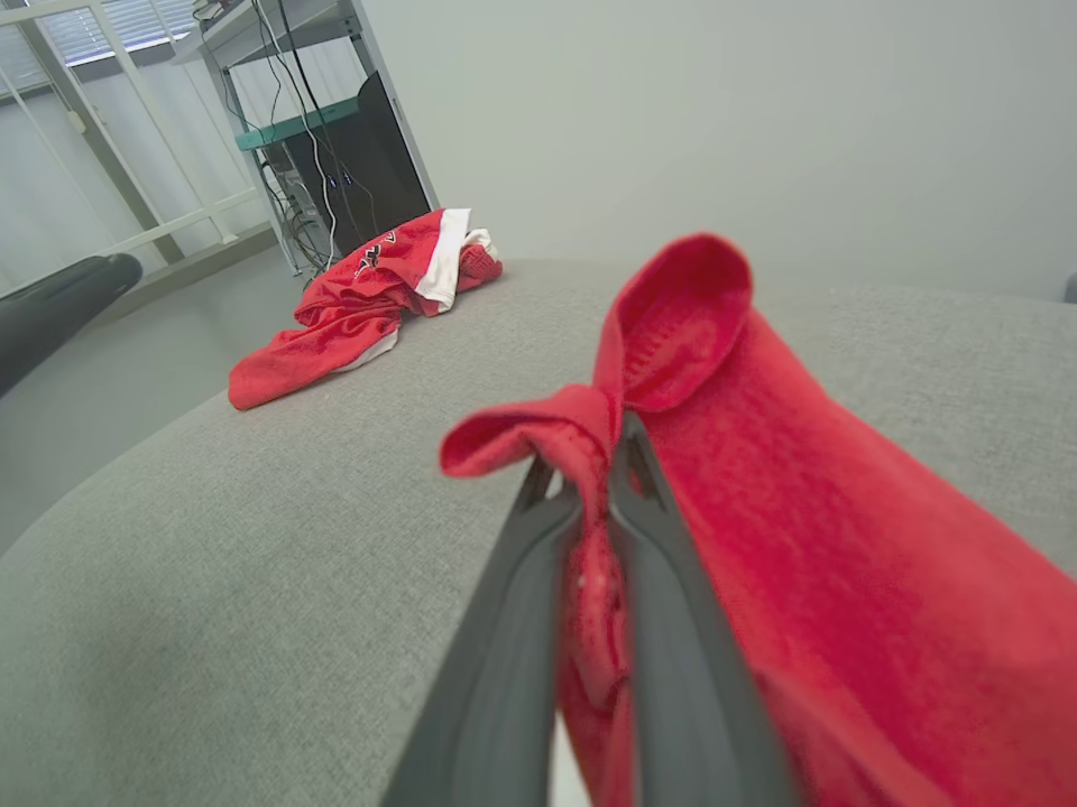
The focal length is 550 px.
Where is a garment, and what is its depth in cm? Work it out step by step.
Pixel: (431, 259)
Edges: (228, 396), (477, 229)
Apparent size = √((477 − 228)² + (396 − 229)²) = 300 px
Actual size ≈ 23.8 cm
Depth = focal length × actual size ÷ apparent size = 550 × 23.8 ÷ 300 = 43.6 cm
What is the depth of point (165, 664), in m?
0.222
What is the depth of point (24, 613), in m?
0.284
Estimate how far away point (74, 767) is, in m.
0.197
